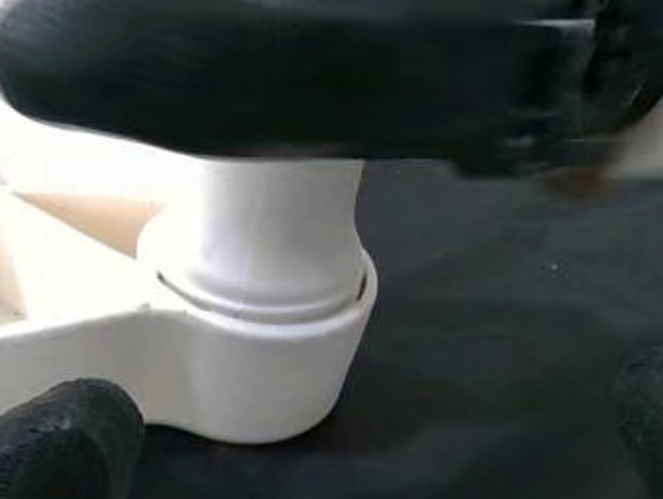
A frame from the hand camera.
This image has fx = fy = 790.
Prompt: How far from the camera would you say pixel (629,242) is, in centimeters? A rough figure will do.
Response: 37

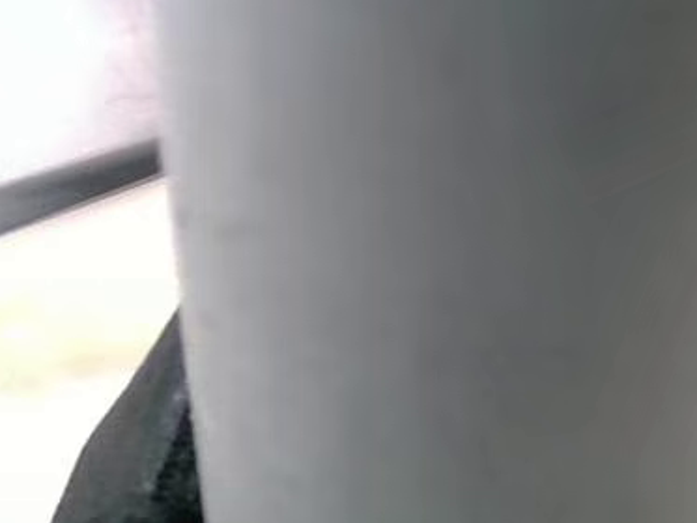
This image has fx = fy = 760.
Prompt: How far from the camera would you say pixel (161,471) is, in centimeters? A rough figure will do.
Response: 7

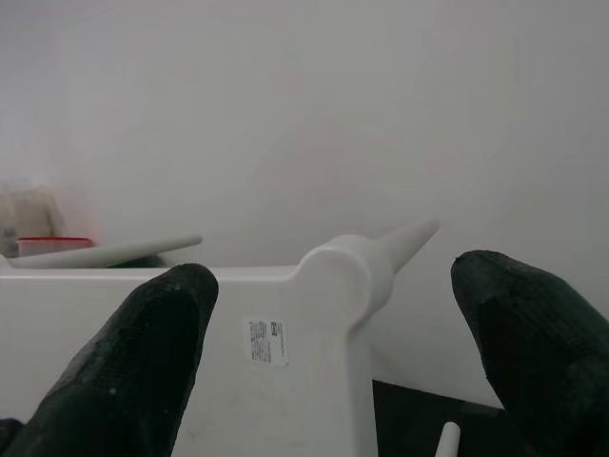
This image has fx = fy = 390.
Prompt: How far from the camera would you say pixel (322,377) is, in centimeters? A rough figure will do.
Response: 29

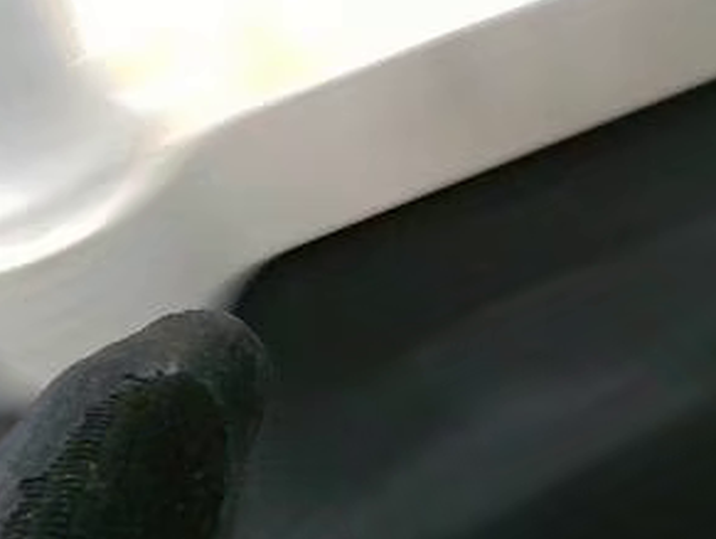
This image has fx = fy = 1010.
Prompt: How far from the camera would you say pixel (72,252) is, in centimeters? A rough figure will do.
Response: 18

